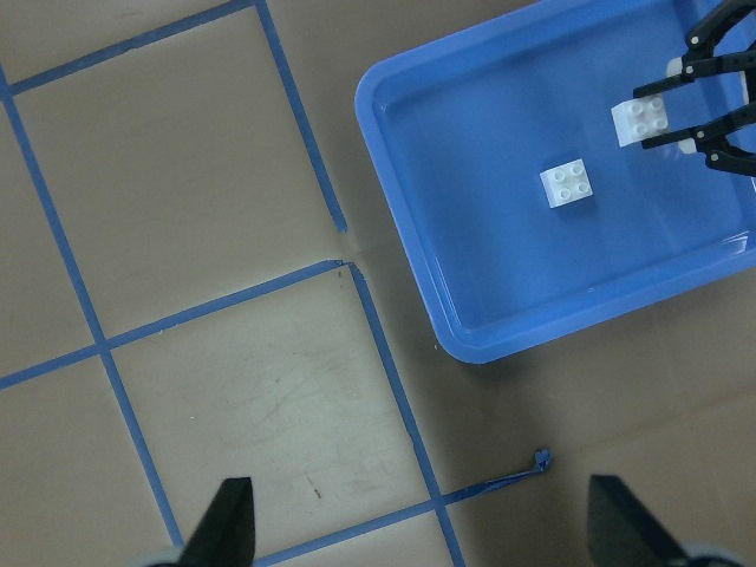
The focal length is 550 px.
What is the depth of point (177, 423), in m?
0.502
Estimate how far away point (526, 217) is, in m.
0.487
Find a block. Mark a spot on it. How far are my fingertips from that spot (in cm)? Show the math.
Where the fingertips would meet: at (423, 482), depth ≈ 16.0 cm
Block: at (565, 182), depth ≈ 46.5 cm
Ahead = object depth - fingertip depth = 46.5 - 16.0 = 30.5 cm
Right of the fingertips ≈ 14.4 cm
Down from the fingertips ≈ -14.5 cm
Total distance = √(ahead² + right² + down²) = √(30.5² + 14.4² + (-14.5)²) = 36.7 cm
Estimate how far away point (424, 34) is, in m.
0.479
